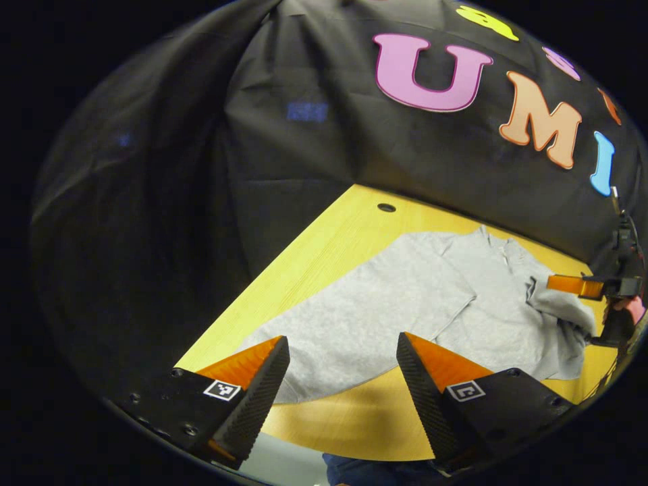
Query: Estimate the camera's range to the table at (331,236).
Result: About 44.1 centimetres
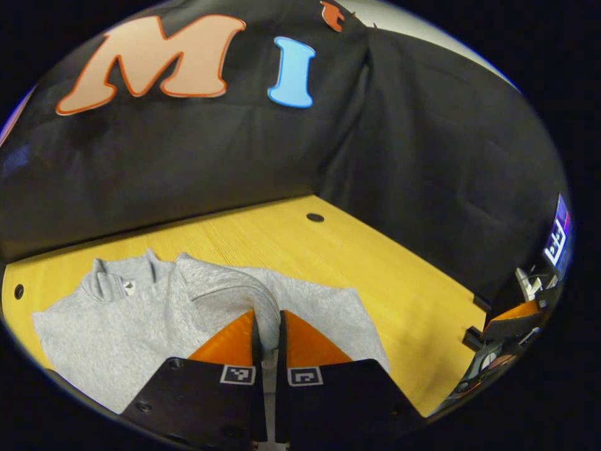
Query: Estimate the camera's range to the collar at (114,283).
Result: About 18.9 centimetres
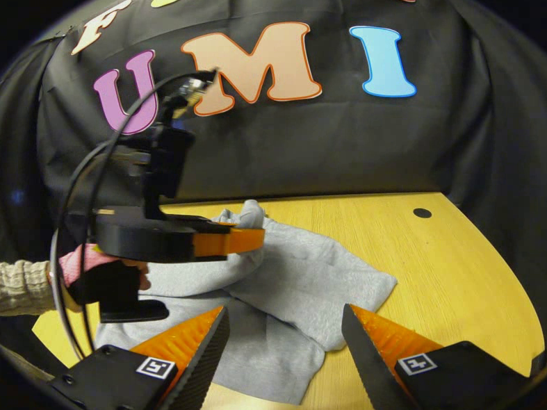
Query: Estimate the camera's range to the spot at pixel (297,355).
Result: About 23.1 centimetres
